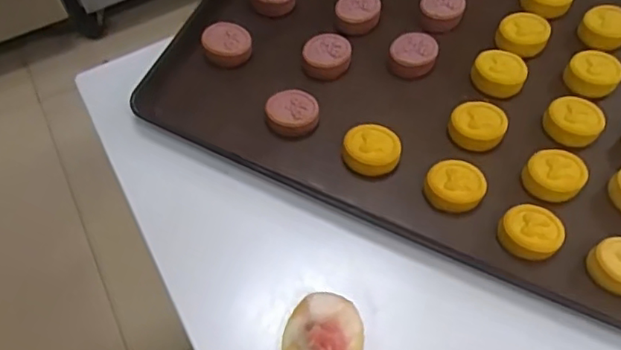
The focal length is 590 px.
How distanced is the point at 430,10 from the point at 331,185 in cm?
22.9

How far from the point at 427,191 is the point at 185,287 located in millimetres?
233

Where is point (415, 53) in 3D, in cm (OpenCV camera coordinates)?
(10.7, -12.4, 59.8)

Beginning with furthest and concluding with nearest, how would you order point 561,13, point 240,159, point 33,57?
point 33,57, point 561,13, point 240,159

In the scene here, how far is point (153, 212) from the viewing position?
0.525 meters

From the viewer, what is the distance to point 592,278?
0.504m

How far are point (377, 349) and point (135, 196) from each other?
9.89 inches

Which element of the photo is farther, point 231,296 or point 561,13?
point 561,13

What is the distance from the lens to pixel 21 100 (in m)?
1.540

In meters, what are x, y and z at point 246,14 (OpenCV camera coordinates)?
(-0.068, -0.172, 0.627)

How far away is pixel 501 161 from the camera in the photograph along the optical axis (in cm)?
56.1

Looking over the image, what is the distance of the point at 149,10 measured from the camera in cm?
162.6

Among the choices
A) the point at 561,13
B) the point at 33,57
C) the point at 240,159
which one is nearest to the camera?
the point at 240,159

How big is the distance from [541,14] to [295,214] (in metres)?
0.349

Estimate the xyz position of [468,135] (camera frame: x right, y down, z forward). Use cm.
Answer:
(14.9, -3.7, 55.2)

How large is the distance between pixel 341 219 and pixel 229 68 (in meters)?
0.197

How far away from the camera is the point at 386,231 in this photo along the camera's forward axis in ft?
1.746

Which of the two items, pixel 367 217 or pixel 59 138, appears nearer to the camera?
pixel 367 217

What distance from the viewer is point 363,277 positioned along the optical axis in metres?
0.508

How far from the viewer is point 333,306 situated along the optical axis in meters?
0.463

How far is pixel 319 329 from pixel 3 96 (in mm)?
1441

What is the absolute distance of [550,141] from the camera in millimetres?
570
